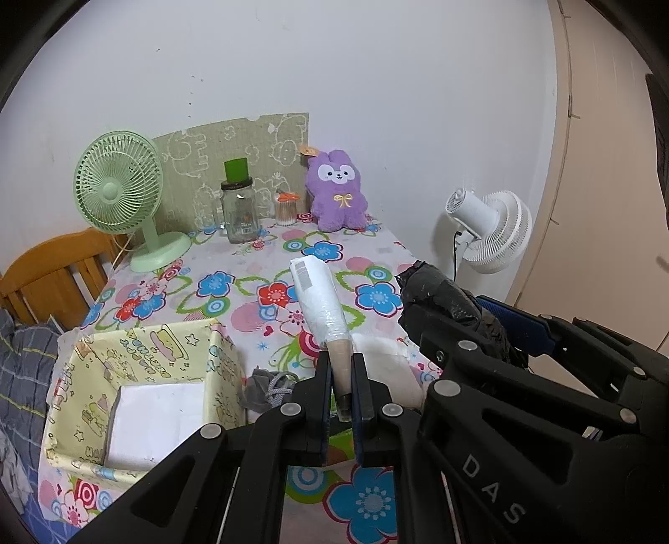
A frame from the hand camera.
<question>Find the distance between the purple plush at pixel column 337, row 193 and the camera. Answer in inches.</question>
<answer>22.3 inches</answer>
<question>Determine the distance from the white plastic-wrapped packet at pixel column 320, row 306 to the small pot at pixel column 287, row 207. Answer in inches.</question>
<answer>20.7 inches</answer>
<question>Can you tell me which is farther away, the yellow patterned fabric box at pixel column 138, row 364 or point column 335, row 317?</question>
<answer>The yellow patterned fabric box at pixel column 138, row 364</answer>
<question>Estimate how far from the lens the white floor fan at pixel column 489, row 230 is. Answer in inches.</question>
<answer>26.3 inches</answer>
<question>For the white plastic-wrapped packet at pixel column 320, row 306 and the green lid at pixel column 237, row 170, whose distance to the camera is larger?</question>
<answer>The green lid</answer>
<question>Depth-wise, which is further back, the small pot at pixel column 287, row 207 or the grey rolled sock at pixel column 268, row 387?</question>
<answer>The small pot</answer>
